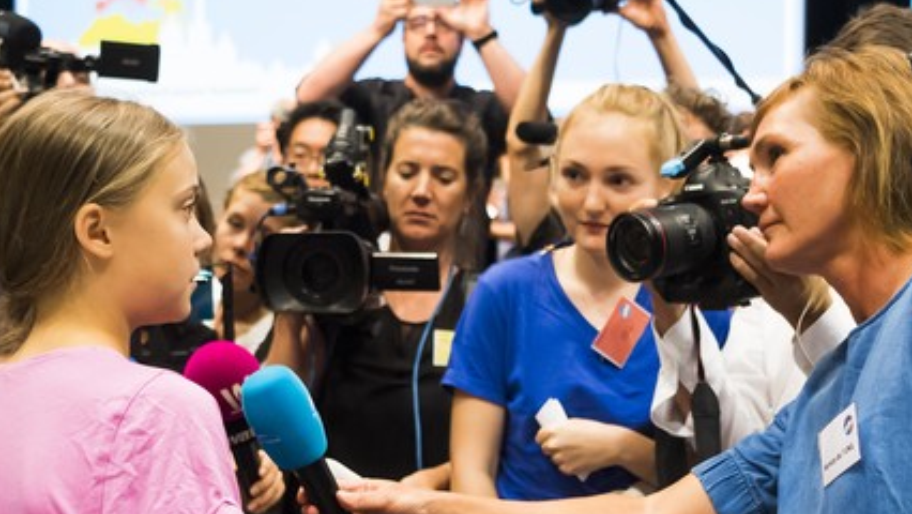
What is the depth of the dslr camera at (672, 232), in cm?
199.2
